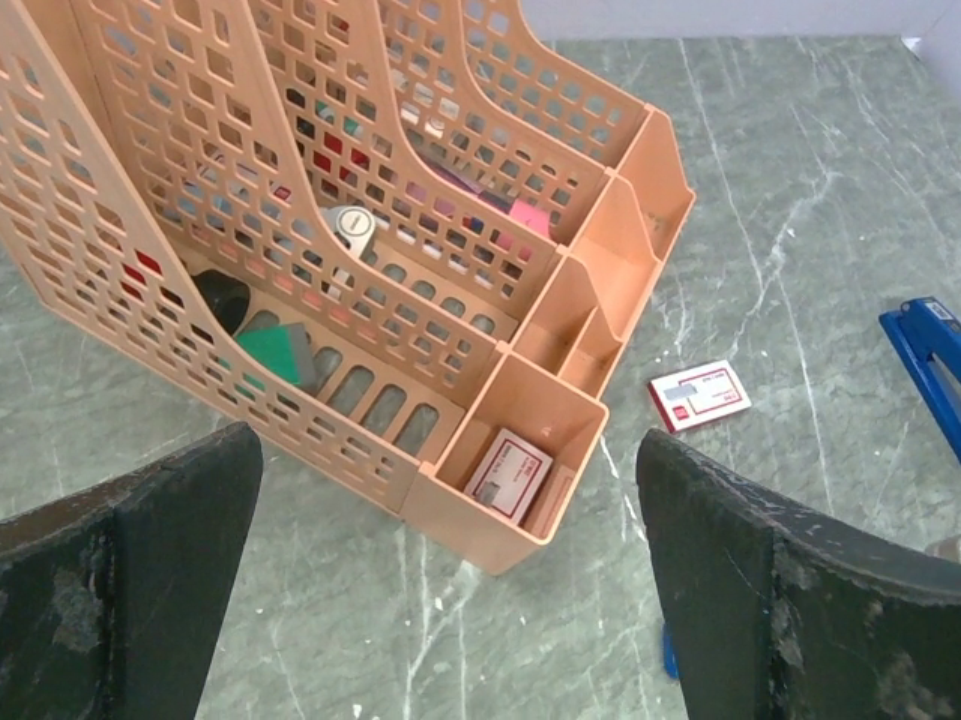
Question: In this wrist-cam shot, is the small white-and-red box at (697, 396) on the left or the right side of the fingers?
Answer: Right.

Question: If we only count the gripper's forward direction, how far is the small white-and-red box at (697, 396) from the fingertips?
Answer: 18.8cm.

